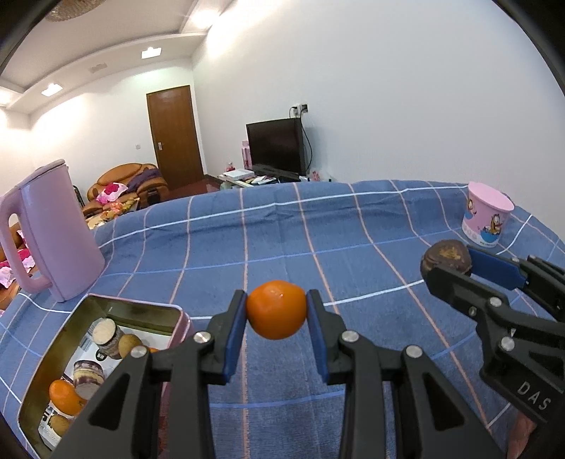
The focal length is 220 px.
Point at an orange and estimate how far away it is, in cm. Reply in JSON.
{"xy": [275, 306], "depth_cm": 10.4}
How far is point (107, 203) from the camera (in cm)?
232.2
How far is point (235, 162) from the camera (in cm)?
278.2
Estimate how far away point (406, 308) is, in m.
0.181
